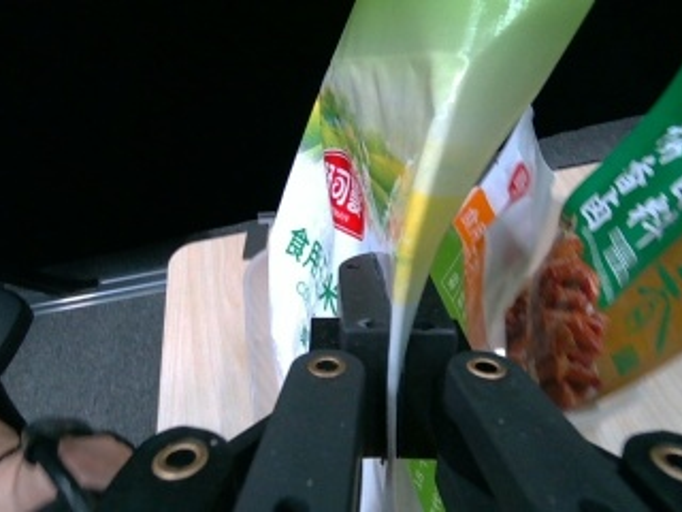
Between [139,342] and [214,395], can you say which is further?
[139,342]

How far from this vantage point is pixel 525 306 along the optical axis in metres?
0.343

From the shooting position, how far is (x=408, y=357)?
7.9 cm

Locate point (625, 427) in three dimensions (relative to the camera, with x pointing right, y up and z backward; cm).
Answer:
(19.2, -11.6, -31.4)

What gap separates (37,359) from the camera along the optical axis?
1.124 metres

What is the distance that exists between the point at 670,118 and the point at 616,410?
0.194 meters

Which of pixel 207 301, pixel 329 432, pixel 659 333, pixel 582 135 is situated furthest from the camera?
pixel 582 135

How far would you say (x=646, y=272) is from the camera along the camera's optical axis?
23.7 centimetres

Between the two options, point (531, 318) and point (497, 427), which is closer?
point (497, 427)

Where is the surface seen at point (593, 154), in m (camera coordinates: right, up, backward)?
(0.680, 0.273, -1.256)

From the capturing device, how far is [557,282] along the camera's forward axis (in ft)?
0.994

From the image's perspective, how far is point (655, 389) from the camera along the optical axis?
32.9cm

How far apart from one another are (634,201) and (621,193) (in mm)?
13

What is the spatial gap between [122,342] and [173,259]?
815mm

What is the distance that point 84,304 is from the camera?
1219mm

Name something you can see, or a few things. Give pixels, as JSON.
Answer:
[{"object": "green bag", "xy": [435, 97]}]

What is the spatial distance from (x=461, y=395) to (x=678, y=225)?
223mm

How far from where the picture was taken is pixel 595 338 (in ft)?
0.827
